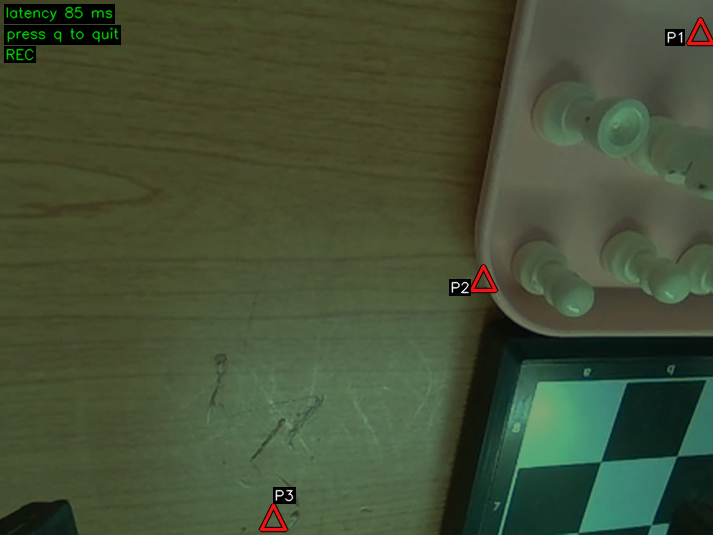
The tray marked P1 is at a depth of 18 cm.
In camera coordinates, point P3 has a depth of 21 cm.
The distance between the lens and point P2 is 19 cm.
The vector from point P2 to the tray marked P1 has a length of 9 cm.
